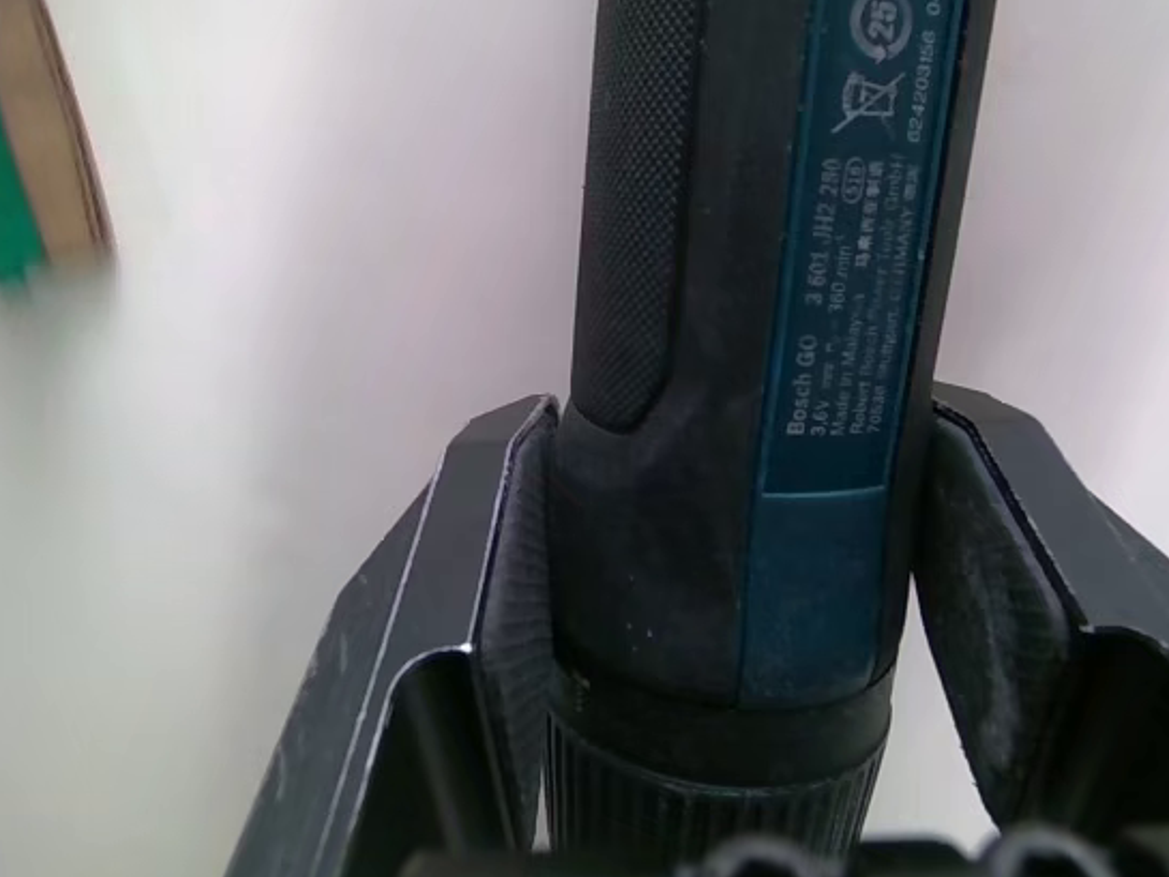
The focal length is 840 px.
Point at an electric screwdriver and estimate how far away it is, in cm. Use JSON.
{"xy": [794, 13], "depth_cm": 6.2}
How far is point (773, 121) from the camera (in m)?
0.064
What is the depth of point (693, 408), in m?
0.069
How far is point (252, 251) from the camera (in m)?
0.118
